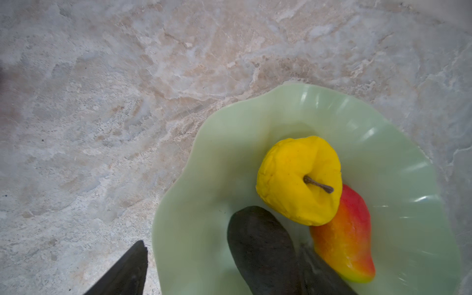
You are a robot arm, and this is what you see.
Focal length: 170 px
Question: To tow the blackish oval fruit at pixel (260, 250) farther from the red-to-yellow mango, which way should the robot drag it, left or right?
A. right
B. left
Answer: B

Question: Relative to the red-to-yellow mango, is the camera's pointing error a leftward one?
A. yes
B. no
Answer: A

